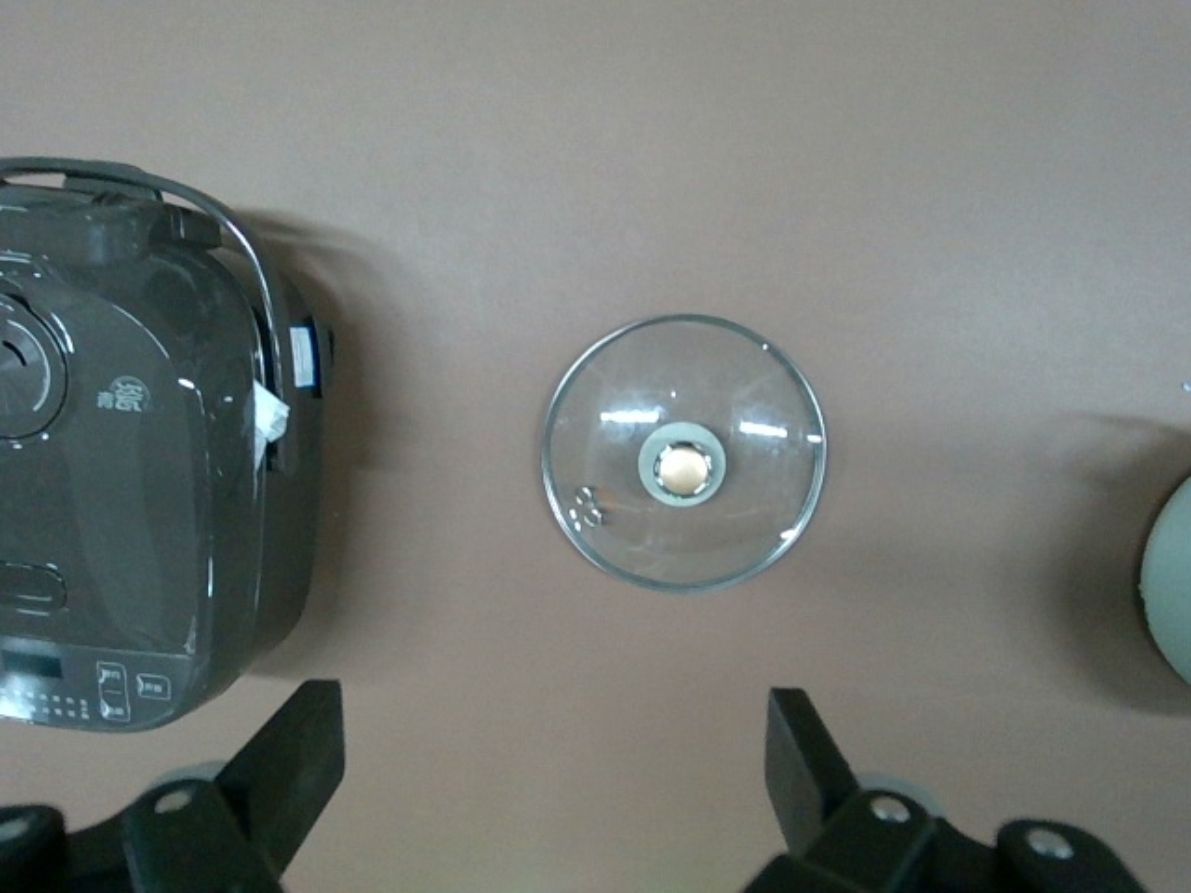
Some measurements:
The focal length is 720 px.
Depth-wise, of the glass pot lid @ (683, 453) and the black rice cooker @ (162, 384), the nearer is the black rice cooker.
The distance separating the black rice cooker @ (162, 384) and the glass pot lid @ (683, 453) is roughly 36 cm.
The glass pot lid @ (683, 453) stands 4 cm high.
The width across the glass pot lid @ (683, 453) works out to 24 cm.
